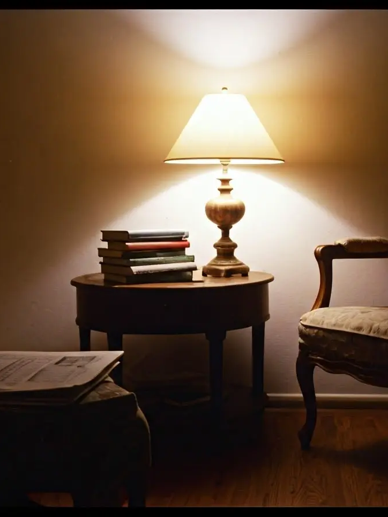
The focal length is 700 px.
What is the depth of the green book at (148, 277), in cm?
209.6
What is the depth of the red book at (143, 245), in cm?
209.8
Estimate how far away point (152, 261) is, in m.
2.098
